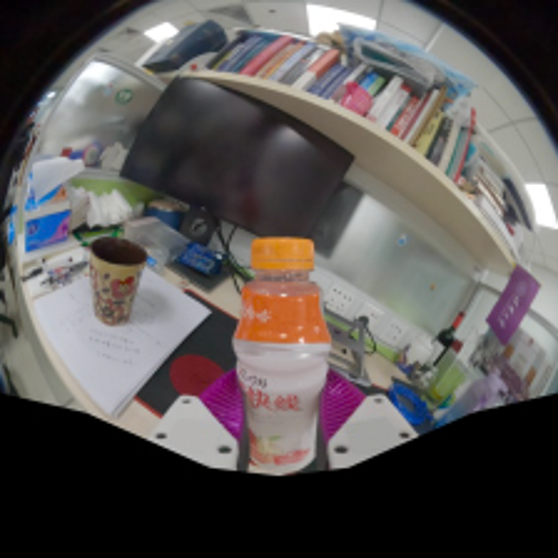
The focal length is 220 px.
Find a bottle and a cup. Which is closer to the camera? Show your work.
Bottle: at (282, 345), depth: about 9.8 cm
Cup: at (115, 287), depth: about 21.1 cm
Comparison: 9.8 < 21.1
Closer to the camera: bottle
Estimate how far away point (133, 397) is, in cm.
17.8
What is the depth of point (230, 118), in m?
0.411
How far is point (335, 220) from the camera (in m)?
0.626
